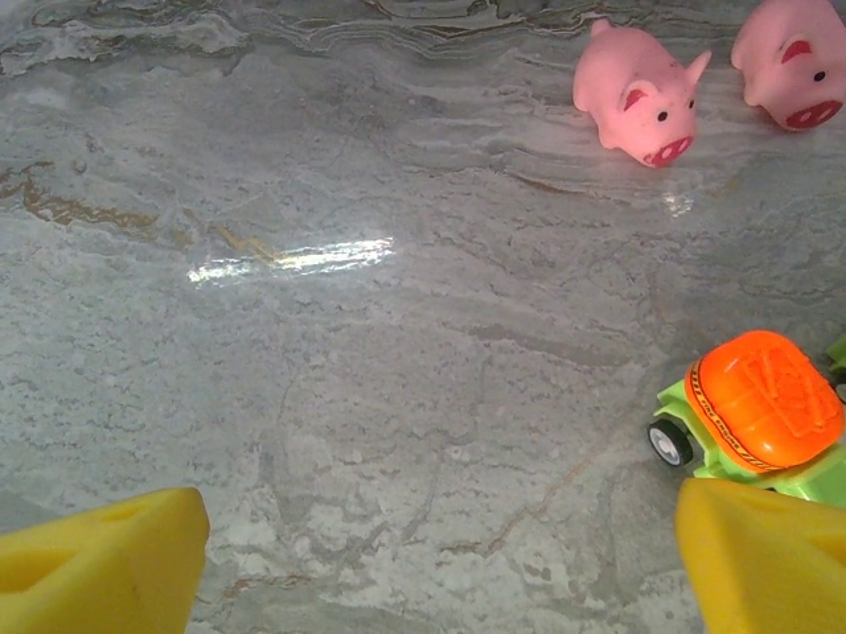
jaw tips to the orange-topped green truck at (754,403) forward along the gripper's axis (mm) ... 24
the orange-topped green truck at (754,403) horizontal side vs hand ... right
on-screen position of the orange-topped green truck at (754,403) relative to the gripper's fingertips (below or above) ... above
